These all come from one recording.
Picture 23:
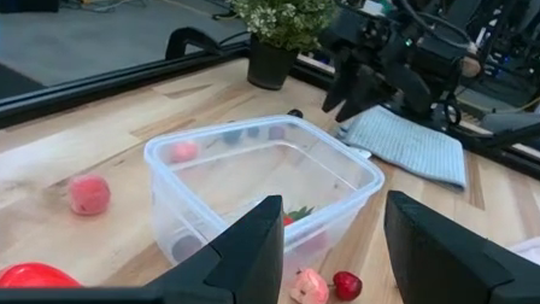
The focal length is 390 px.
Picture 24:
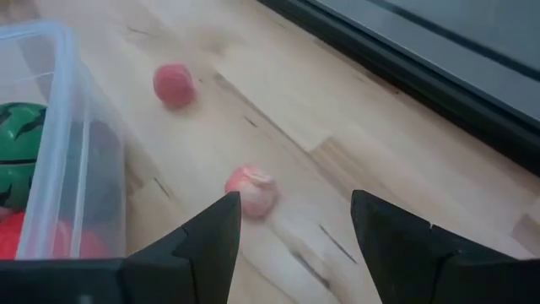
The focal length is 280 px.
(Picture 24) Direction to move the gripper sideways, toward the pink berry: left.
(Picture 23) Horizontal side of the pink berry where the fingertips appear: right
